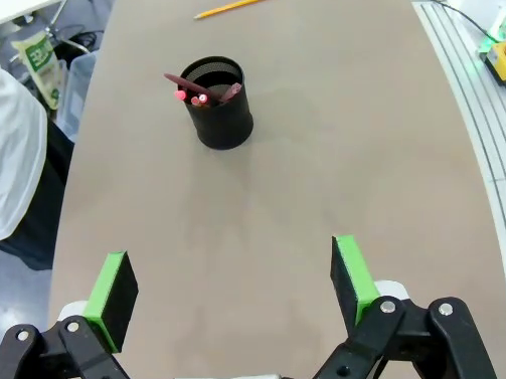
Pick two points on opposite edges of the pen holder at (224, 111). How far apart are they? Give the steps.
True size: about 12.5 cm
Edges: (208, 57), (226, 148)
Size in the image = sqrt((226 - 208)^2 + (148 - 57)^2) = 93 px
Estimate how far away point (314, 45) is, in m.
0.570
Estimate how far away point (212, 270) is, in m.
0.428
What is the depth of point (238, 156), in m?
0.496
